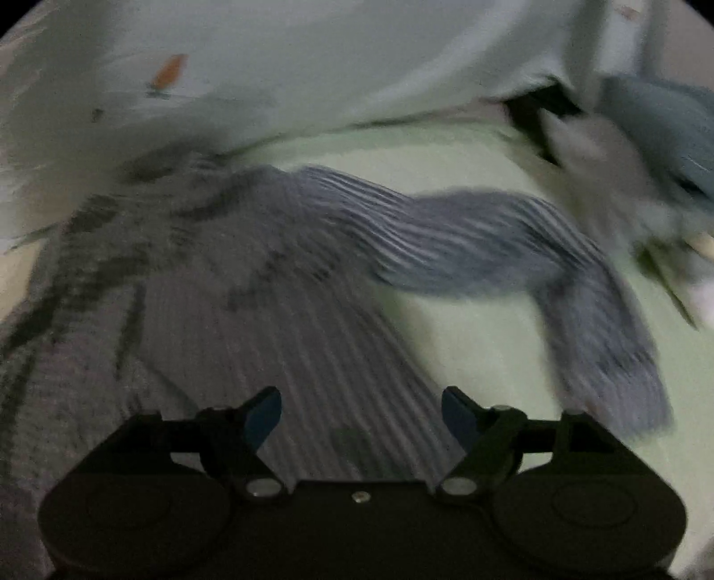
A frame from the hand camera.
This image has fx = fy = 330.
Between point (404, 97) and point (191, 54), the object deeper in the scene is point (404, 97).
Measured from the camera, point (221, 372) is 215 millimetres away.
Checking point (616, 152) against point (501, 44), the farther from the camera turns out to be point (501, 44).
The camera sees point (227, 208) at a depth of 329 millimetres.
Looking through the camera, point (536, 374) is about 206 millimetres away.
